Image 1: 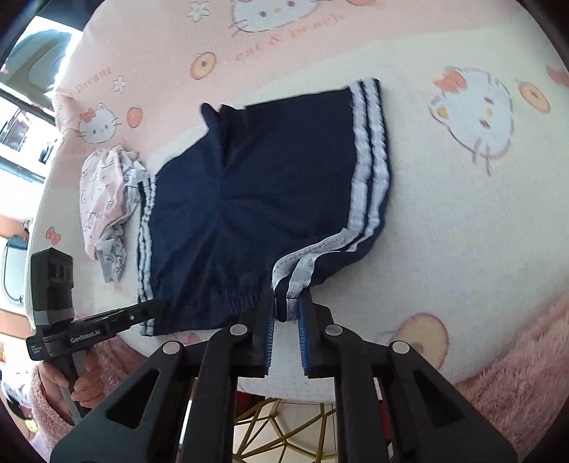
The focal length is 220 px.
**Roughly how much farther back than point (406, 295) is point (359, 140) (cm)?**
4.6

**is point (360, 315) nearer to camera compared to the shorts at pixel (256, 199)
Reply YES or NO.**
YES

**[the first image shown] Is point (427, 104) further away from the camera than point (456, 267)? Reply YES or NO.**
YES

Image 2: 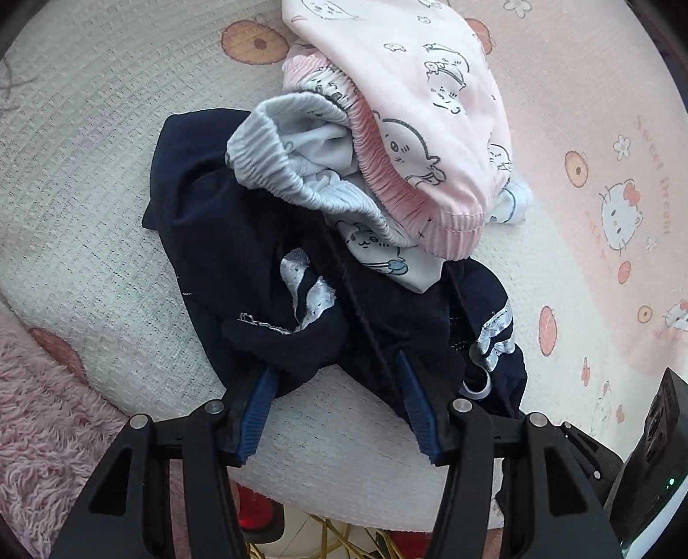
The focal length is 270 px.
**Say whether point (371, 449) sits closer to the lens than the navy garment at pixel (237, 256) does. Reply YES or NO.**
NO

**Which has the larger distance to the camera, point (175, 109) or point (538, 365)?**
point (538, 365)

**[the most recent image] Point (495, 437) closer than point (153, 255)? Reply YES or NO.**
YES

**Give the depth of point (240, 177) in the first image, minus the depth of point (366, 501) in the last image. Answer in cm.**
11.9

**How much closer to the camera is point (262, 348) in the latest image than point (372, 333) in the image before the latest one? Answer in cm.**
6.9

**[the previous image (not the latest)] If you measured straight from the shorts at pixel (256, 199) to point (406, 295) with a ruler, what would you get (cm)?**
18.1

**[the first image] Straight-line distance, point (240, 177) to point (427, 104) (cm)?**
24.1

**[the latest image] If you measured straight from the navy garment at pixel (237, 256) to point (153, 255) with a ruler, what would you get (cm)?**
6.5

